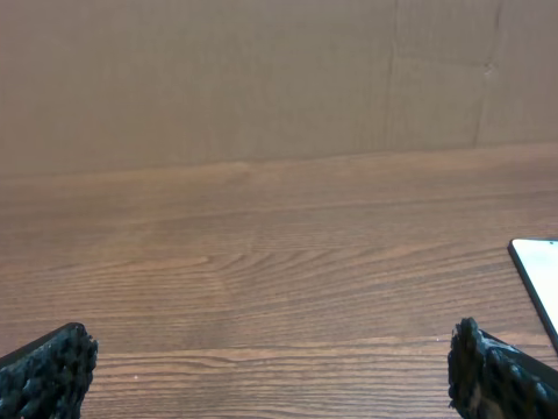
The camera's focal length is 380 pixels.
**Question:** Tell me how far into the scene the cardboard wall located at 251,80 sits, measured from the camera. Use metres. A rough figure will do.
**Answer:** 0.57 m

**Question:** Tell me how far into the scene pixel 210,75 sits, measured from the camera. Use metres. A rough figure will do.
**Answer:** 0.56 m

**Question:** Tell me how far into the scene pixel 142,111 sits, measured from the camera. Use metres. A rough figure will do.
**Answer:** 0.59 m

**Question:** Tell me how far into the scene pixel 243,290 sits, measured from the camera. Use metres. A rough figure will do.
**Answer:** 0.35 m

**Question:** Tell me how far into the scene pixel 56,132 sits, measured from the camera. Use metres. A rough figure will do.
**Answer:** 0.61 m

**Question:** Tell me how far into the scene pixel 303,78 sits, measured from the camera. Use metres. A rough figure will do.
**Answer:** 0.57 m

